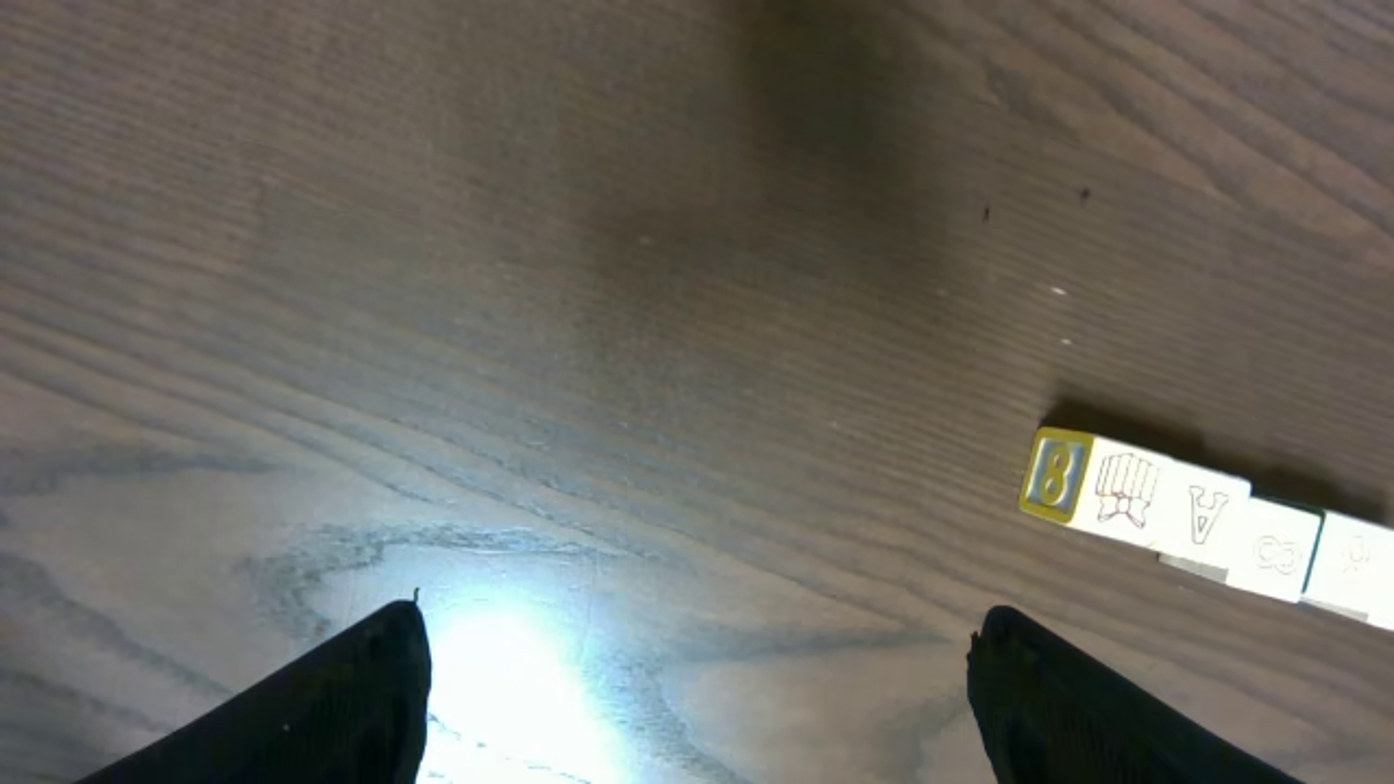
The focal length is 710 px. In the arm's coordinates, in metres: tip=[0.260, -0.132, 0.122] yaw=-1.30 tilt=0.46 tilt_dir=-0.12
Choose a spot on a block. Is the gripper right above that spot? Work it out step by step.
Block: pixel (1353, 562)
Spot straight below the gripper: (620, 486)
Error right in the image ≈ 0.245 m
Error up in the image ≈ -0.025 m
Image right, in the arm's axes = (cos(yaw), sin(yaw)) = (cos(-1.30), sin(-1.30)) = (0.267, -0.964)
Image up, in the arm's axes = (-sin(yaw), cos(yaw)) = (0.964, 0.267)
Move = error right × image right + error up × image up = 0.245 × (0.267, -0.964) + (-0.025) × (0.964, 0.267) = (0.041, -0.243) m
New position = tip + move = (0.260, -0.132) + (0.041, -0.243) = (0.301, -0.375) m
Length of the move = √(0.041² + (-0.243)²) = 0.246 m
Lined up (within 0.02 m)? 0.246 ≥ 0.02, so no
